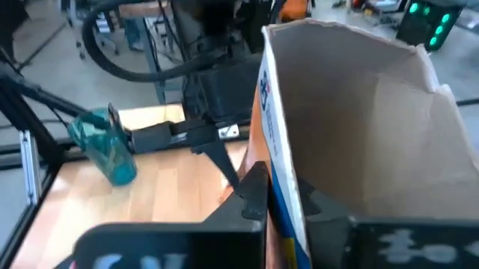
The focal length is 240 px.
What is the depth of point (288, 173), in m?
0.070
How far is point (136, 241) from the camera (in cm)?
3.4
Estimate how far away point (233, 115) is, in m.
0.213
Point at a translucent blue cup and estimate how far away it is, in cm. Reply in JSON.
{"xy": [100, 141], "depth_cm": 44.4}
